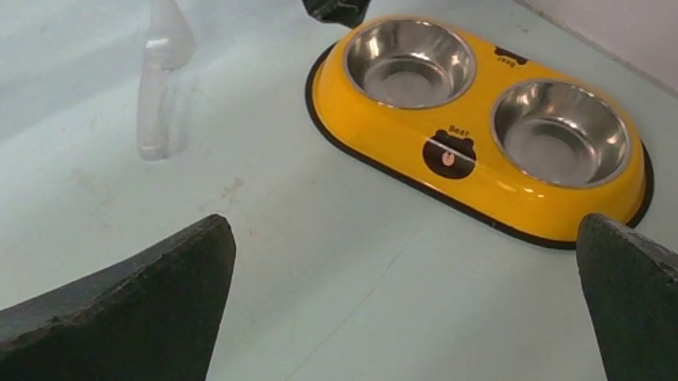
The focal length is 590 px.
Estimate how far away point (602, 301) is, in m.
0.13
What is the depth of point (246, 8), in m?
0.71
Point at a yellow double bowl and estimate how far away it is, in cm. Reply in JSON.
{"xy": [490, 130], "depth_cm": 55.7}
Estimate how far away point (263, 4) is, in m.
0.72
